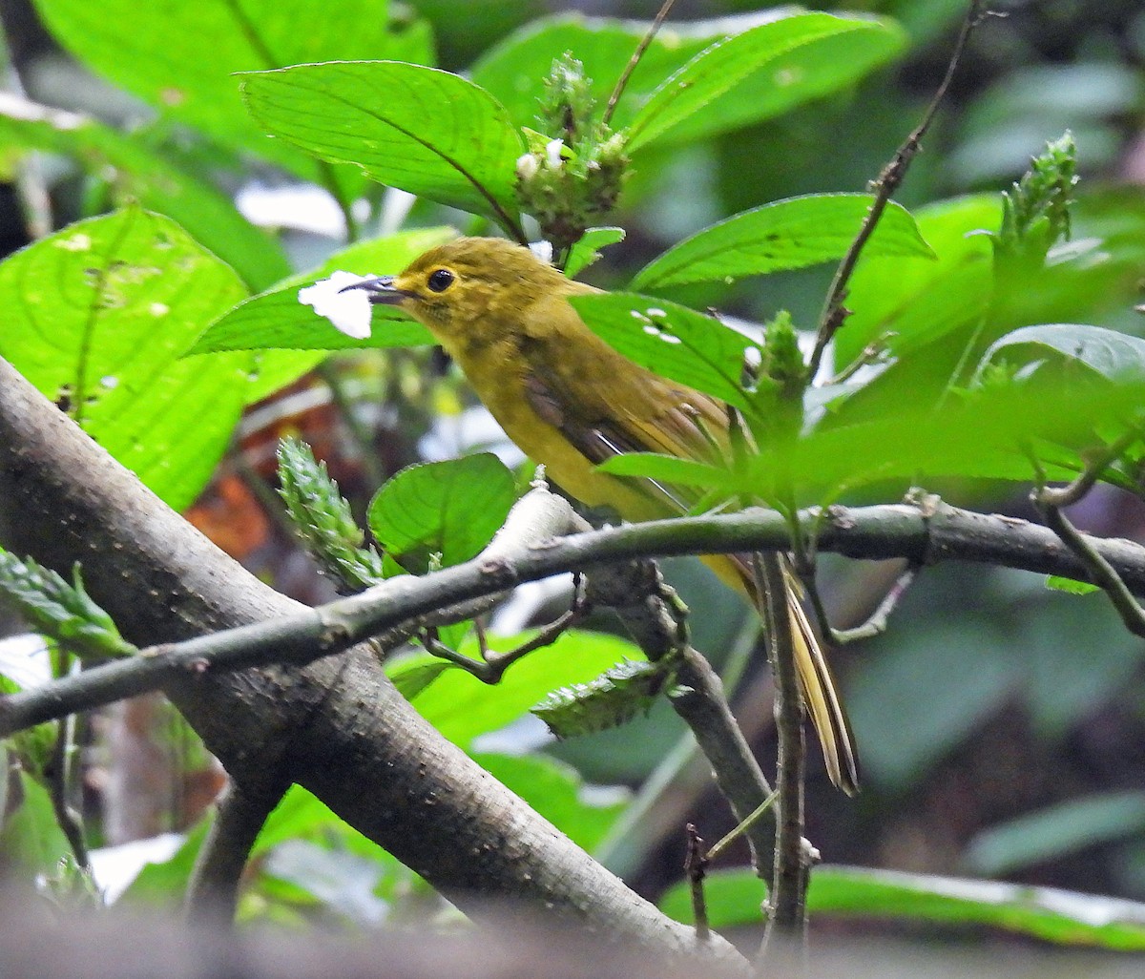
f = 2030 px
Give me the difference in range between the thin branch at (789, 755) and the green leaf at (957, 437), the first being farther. 0.170 m
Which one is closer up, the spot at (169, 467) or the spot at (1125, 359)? The spot at (1125, 359)
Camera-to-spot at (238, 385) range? 0.842 m
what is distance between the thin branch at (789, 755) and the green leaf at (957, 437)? 0.196 m
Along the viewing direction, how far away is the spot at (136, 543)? 0.695 m
